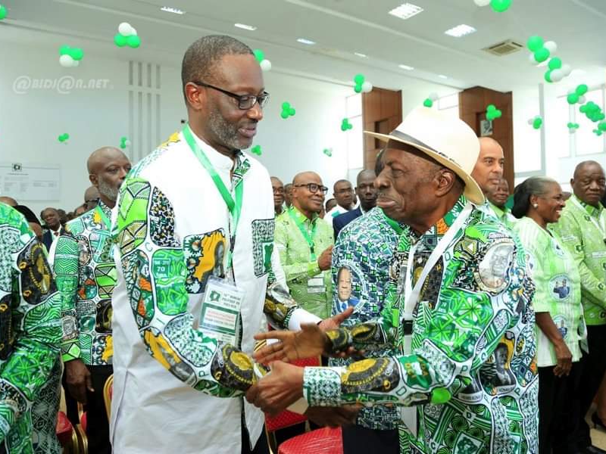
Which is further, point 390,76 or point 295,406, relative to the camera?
point 390,76

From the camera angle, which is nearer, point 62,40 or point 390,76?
point 62,40

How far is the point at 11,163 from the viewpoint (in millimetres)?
11878

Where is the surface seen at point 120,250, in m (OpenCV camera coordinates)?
(-0.47, 0.06, 1.36)

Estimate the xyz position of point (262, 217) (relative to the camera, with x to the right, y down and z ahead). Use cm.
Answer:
(-13, -3, 166)

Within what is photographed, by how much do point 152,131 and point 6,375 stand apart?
519 inches

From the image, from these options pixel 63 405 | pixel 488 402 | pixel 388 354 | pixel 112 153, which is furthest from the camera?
pixel 63 405

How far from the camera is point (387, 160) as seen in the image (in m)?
1.54

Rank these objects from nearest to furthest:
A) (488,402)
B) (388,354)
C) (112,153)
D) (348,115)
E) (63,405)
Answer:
(488,402)
(388,354)
(112,153)
(63,405)
(348,115)

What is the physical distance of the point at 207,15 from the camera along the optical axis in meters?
9.82

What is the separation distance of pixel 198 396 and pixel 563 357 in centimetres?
254

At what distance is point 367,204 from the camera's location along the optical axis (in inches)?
171

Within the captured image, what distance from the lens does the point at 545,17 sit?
9.60 metres

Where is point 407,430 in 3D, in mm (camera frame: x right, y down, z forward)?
(323, 631, 1649)

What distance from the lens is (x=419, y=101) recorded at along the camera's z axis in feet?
52.7

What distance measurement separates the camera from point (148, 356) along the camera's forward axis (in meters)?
1.44

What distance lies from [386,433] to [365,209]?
2.44 metres

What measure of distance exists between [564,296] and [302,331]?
2.33 m

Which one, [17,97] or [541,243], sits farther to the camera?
[17,97]

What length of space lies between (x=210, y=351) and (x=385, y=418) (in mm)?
1121

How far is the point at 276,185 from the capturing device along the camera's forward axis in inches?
235

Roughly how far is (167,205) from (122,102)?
13.1 meters

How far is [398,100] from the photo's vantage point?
51.3ft
